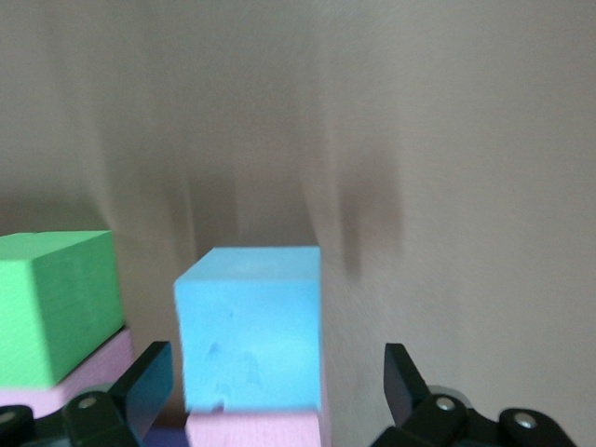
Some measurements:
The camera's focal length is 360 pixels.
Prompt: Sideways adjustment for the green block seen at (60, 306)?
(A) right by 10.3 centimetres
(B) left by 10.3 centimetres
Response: (B)

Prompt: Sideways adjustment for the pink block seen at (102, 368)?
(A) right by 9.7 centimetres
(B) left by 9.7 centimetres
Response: (B)

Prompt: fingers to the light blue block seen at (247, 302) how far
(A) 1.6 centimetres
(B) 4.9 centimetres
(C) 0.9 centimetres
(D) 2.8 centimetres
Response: (B)

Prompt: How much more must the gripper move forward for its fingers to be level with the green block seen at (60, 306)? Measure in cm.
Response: 0.6 centimetres.

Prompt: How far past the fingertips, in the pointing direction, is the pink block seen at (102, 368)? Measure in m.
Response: 0.028 metres.

